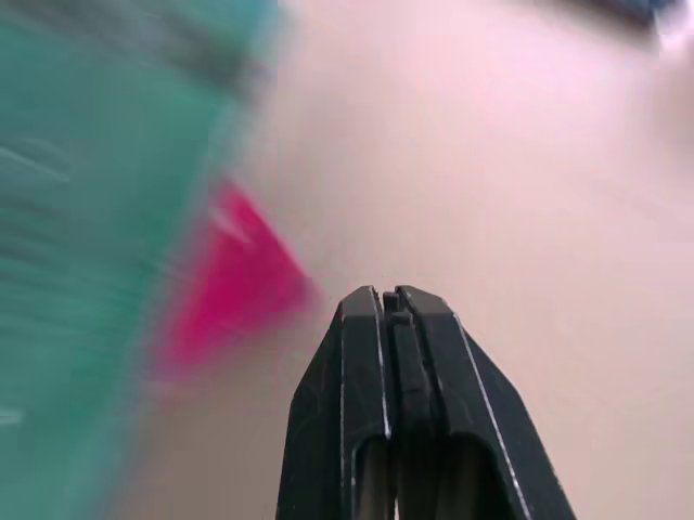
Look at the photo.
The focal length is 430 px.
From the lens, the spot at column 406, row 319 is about 7.4 cm away.
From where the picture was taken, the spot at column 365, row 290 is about 8.3 cm away.
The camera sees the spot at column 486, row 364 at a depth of 6.6 cm.
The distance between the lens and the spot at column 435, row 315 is 7.3 cm.
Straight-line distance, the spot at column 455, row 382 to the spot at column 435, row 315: 1.4 cm.
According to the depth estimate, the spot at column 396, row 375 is 6.5 cm from the camera.
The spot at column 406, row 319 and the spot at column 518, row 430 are 2.4 cm apart.
